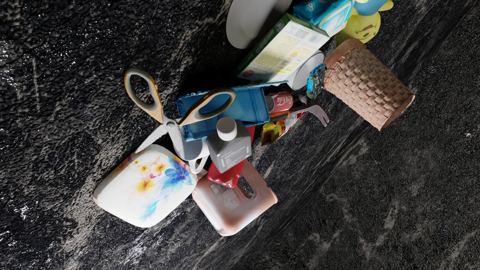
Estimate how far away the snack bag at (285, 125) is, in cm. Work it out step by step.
Edges: (261, 129), (305, 112)
Physical size parallel to the image plane ~ 15.5 cm
Size in pixels = sqrt((305 - 261)**2 + (129 - 112)**2) = 47 px
Focal length ~ 340 px
Depth = focal length * physical size / size in pixels = 340 * 15.5 / 47 = 112.1 cm
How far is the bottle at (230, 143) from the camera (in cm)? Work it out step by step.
Edges: (220, 118), (245, 159)
Physical size parallel to the image plane ~ 9.6 cm
Size in pixels = sqrt((245 - 220)**2 + (159 - 118)**2) = 48 px
Depth = focal length * physical size / size in pixels = 340 * 9.6 / 48 = 68.0 cm
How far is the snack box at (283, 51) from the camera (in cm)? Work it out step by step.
Edges: (251, 80), (309, 23)
Physical size parallel to the image plane ~ 17.2 cm
Size in pixels = sqrt((309 - 251)**2 + (80 - 23)**2) = 81 px
Depth = focal length * physical size / size in pixels = 340 * 17.2 / 81 = 72.2 cm
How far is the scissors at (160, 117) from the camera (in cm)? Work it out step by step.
Edges: (127, 93), (235, 93)
Physical size parallel to the image plane ~ 18.9 cm
Size in pixels = 235 - 127 = 108 px
Depth = focal length * physical size / size in pixels = 340 * 18.9 / 108 = 59.5 cm
